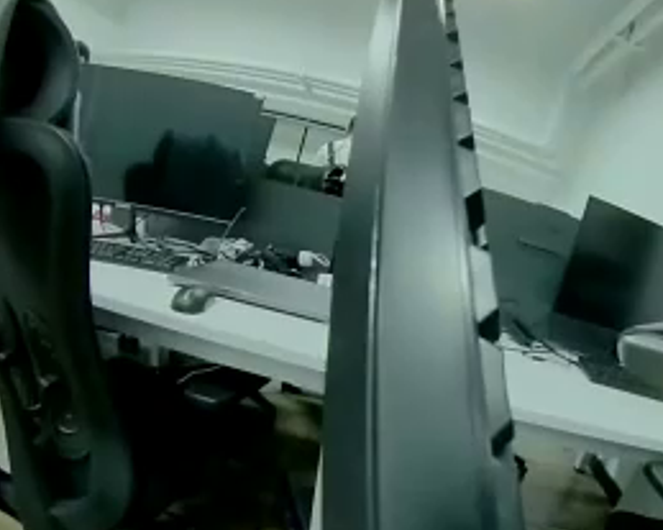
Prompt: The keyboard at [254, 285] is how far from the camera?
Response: Around 89.1 cm.

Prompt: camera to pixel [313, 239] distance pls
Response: Around 118.8 cm.

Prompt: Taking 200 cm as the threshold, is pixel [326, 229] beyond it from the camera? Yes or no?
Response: No.

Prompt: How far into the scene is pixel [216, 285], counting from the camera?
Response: Around 83.1 cm.

